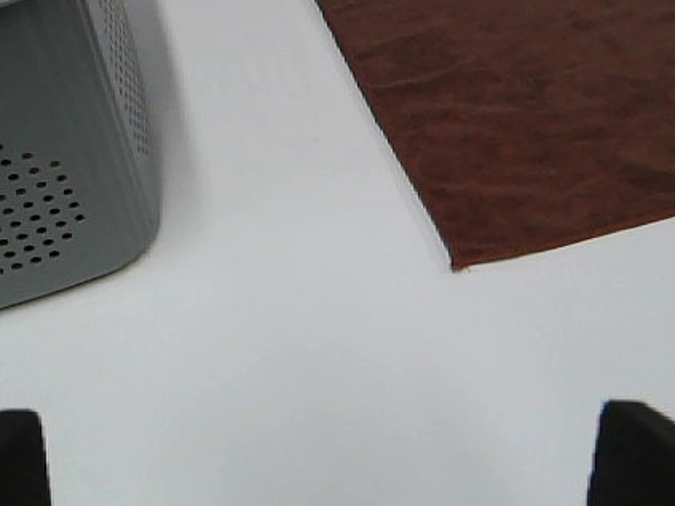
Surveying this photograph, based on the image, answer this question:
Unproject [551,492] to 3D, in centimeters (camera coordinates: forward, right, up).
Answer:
(38.1, 10.2, -11.4)

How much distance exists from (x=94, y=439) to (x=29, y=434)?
0.320 meters

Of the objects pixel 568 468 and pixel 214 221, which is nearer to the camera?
pixel 568 468

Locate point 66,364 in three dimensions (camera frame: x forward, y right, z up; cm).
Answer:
(44.3, -15.4, -6.3)

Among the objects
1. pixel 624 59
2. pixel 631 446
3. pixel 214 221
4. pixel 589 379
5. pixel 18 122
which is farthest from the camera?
pixel 624 59

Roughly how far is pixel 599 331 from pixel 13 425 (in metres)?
0.379

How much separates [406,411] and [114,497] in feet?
0.504

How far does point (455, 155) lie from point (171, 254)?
0.198m

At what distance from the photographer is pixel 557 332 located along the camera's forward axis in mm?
437

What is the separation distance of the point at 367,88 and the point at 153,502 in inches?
13.04

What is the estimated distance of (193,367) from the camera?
0.437 m

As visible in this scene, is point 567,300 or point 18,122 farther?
point 567,300

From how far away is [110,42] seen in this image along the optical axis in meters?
0.428

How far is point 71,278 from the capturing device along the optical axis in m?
0.466

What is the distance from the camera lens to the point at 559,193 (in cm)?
50.1

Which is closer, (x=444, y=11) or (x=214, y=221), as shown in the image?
(x=214, y=221)

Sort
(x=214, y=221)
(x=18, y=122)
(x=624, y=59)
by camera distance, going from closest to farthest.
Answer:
(x=18, y=122) < (x=214, y=221) < (x=624, y=59)

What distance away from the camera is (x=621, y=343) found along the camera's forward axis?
0.431m

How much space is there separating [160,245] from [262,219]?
2.63 inches

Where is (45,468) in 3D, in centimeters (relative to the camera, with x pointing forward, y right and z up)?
(12.1, -4.5, -3.3)

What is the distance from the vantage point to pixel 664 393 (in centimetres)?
41.1

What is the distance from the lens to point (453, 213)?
1.626 feet

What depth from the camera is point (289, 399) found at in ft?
1.378
